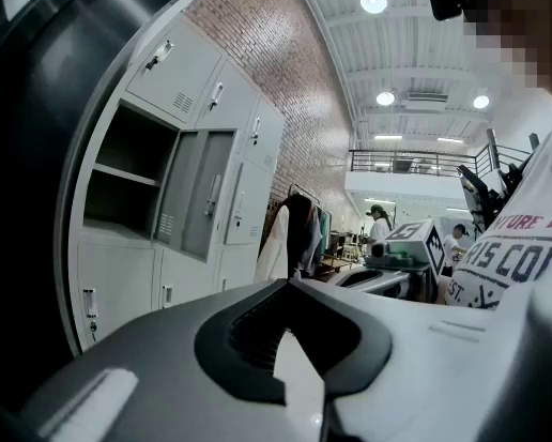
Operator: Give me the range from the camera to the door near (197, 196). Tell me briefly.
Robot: It's about 47.1 cm away.
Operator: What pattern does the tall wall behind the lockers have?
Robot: It has a reddish brick pattern with pale lines between the bricks.
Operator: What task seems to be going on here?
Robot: Possibly using an open locker
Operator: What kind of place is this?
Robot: A large indoor room with a high white ceiling and an upper level
